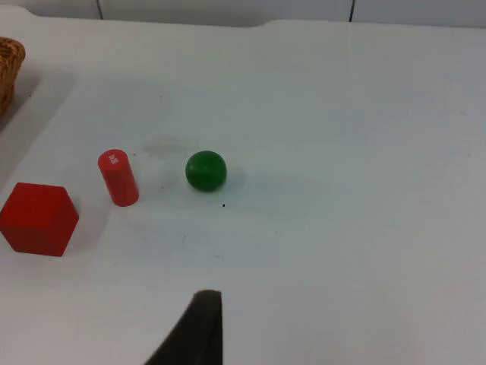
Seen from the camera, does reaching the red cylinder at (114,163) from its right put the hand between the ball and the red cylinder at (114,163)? yes
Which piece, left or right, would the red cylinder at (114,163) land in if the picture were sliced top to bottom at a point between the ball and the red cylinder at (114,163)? left
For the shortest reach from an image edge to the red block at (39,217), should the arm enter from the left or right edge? left
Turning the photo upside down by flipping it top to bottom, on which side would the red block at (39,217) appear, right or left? left
